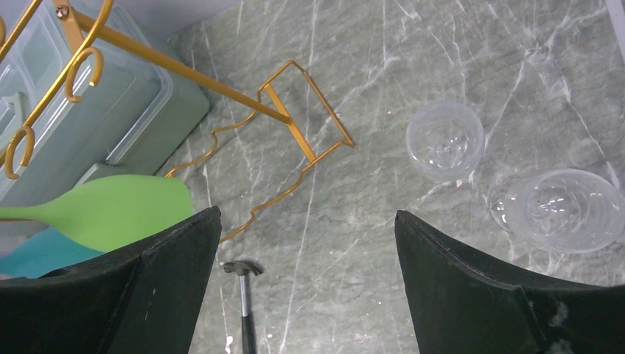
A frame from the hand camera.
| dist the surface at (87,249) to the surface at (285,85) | 349 mm |
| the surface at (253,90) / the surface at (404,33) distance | 258 mm |
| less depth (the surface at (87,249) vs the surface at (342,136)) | the surface at (87,249) |
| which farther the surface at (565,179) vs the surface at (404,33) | the surface at (404,33) |
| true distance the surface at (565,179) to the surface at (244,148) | 442 mm |
